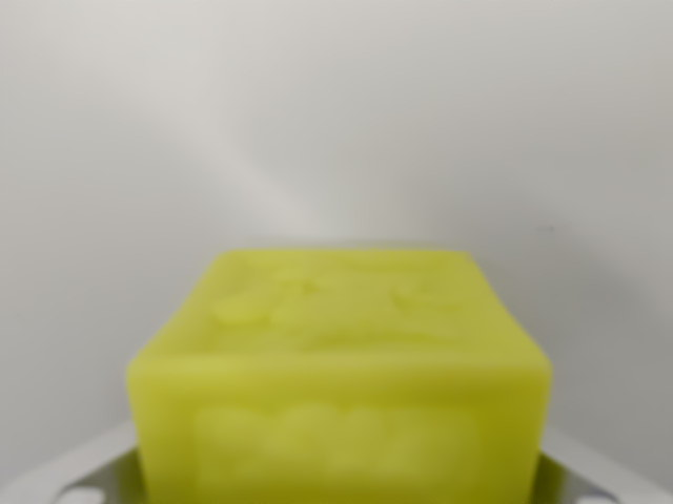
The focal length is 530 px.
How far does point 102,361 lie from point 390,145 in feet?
0.298

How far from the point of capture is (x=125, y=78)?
0.118 metres

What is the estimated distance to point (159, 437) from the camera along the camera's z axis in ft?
0.254

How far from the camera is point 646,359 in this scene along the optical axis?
0.458 feet

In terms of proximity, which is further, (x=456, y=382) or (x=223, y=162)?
(x=223, y=162)

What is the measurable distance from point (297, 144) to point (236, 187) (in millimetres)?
18

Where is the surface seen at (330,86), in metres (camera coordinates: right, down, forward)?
(-0.003, -0.037, 0.119)

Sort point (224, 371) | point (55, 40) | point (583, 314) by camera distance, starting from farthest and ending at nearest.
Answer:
point (583, 314) → point (55, 40) → point (224, 371)

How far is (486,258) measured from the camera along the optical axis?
0.430 feet

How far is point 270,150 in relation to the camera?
4.83 inches

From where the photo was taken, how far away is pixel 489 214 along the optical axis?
5.04 inches

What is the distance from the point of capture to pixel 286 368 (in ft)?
0.241

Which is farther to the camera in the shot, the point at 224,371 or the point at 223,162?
the point at 223,162

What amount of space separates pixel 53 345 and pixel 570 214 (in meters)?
0.132

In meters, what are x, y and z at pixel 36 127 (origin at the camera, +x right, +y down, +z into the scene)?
(-0.069, -0.028, 0.120)

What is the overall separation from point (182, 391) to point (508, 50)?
0.097 meters

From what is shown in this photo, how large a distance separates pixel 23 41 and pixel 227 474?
101 millimetres

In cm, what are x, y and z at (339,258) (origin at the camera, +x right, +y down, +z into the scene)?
(-0.1, 0.1, 10.9)

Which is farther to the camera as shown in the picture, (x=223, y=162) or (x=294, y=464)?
(x=223, y=162)

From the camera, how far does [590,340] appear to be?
5.43 inches

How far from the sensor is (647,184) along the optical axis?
0.126 meters

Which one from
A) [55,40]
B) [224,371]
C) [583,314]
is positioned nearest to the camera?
[224,371]
